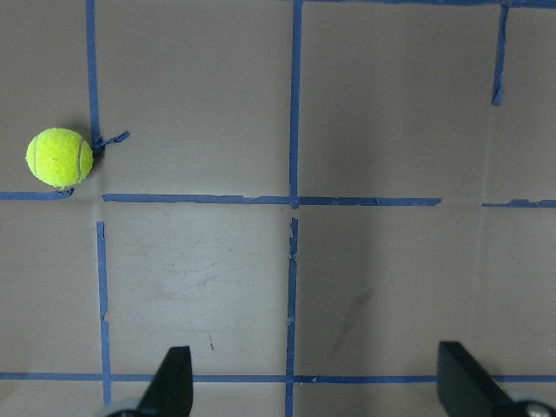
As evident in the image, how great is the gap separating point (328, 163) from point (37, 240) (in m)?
0.373

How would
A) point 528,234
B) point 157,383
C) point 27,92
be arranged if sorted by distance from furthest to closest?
point 528,234
point 27,92
point 157,383

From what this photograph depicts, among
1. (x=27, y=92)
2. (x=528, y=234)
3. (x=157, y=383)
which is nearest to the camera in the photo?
(x=157, y=383)

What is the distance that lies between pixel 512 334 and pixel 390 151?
0.296 metres

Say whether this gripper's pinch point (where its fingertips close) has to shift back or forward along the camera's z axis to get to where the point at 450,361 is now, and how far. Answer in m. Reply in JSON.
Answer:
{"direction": "back", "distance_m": 0.027}

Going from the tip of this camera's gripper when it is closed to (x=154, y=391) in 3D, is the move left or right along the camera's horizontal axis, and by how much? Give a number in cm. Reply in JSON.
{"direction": "left", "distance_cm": 4.8}

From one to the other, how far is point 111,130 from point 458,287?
1.563ft

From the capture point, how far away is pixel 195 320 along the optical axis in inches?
20.41

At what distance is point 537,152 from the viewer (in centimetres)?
49.7

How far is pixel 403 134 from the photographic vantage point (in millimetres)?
490

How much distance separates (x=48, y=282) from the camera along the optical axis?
1.663 ft

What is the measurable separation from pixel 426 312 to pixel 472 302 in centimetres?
6.0

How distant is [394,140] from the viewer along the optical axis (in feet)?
1.610

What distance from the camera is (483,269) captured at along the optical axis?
51.7cm

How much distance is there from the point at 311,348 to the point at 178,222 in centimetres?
23.8

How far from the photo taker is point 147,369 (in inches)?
20.74

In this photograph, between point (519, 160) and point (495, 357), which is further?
point (495, 357)

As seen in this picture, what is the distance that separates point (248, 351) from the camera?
1.726 ft

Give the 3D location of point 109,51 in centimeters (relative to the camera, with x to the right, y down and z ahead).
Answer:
(-20.1, -18.2, 46.8)

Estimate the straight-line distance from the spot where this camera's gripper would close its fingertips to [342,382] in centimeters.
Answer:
42.0

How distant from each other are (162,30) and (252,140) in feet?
0.534

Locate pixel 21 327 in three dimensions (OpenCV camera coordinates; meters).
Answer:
(-0.335, 0.155, 0.515)

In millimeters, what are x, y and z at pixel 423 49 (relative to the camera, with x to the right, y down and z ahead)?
(168, -187, 476)

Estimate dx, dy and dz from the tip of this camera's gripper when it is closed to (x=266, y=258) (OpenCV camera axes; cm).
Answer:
(-3.2, 0.6, 34.8)

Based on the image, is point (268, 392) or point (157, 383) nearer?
point (157, 383)

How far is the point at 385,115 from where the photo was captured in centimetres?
48.6
